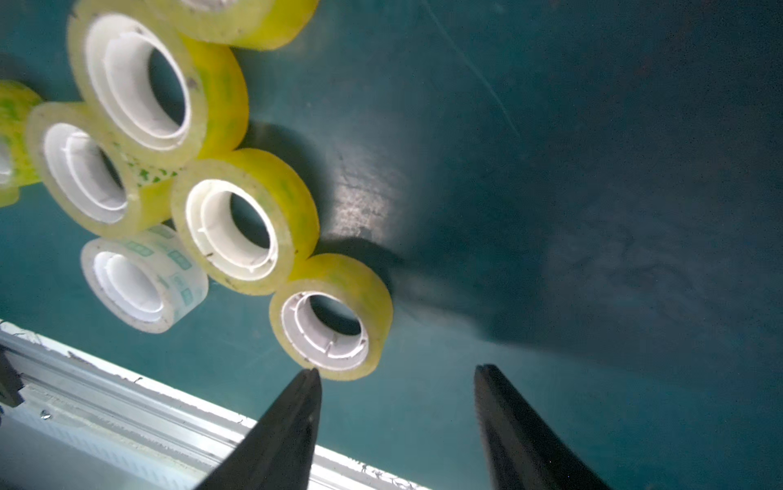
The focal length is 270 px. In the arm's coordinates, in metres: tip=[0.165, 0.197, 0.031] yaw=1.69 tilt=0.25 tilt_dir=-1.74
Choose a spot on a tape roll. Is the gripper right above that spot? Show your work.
Tape roll: at (370, 297)
Spot straight below the gripper: (405, 339)
Offset right in the image ≈ -0.011 m
Offset up in the image ≈ 0.026 m
Image right, in the arm's axes = (cos(yaw), sin(yaw)) = (cos(1.69), sin(1.69)) = (-0.119, 0.993)
Image up, in the arm's axes = (-sin(yaw), cos(yaw)) = (-0.993, -0.119)
Move = offset right × image right + offset up × image up = -0.011 × (-0.119, 0.993) + 0.026 × (-0.993, -0.119) = (-0.025, -0.014) m
Goal = tip + move = (0.165, 0.197) + (-0.025, -0.014) = (0.140, 0.183) m
Length of the move = √((-0.025)² + (-0.014)²) = 0.029 m
Lined up (within 0.02 m)? 0.029 ≥ 0.02, so no
